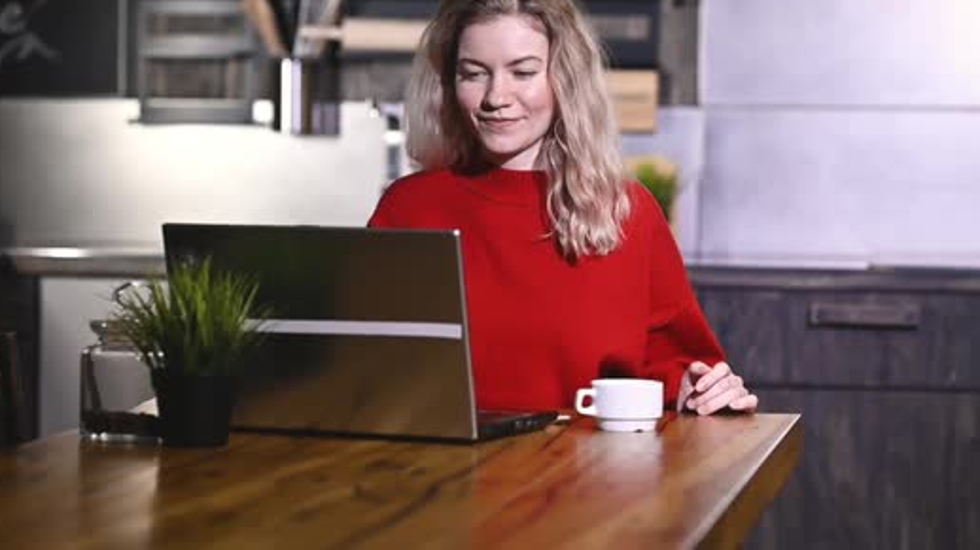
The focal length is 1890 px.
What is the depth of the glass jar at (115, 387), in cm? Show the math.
Edge pixels: (113, 319), (113, 438)
True size: about 13.7 cm
Size in the image = 438 - 319 = 119 px
Depth = focal length * true size / size in the image = 1890 * 13.7 / 119 = 217.6 cm
